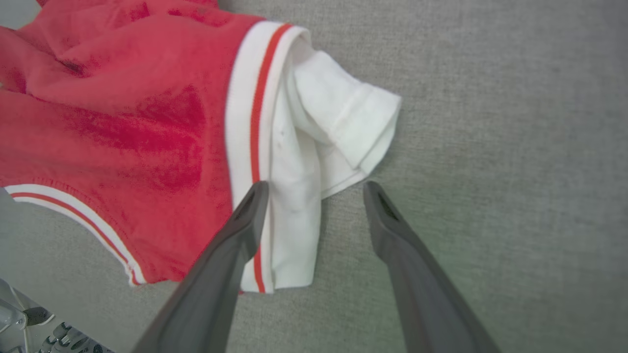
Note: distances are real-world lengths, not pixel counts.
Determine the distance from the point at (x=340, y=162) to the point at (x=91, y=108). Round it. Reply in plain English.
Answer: 15 cm
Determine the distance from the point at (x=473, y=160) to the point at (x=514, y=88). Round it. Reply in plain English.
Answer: 4 cm
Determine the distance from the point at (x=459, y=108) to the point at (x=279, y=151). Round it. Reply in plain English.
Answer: 9 cm
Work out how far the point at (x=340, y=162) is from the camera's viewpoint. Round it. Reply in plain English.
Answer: 12 cm or so.
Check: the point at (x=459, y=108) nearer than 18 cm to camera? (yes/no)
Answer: yes
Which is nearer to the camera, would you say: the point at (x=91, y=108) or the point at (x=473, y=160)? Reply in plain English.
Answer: It looks like the point at (x=473, y=160) is nearer.
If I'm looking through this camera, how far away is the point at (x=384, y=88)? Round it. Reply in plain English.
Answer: Close to 13 cm.
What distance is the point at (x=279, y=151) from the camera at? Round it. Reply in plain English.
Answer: 10 cm or so.
